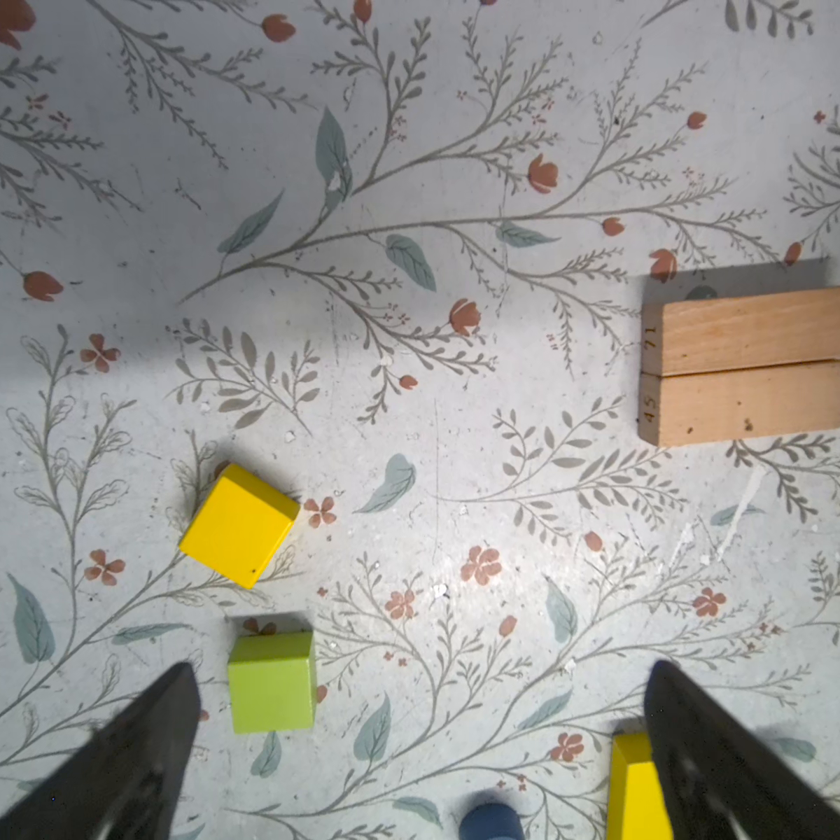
[request] If the picture were rotated 90 degrees to the right, would the lime-green cube seen at (273, 669) sit above or below the yellow block seen at (637, 812)?
[reply] Above
[request] If a robot asked for the rightmost of the yellow cube seen at (245, 517) and the yellow block seen at (637, 812) picked the yellow cube seen at (245, 517), did it make a mistake?
[reply] Yes
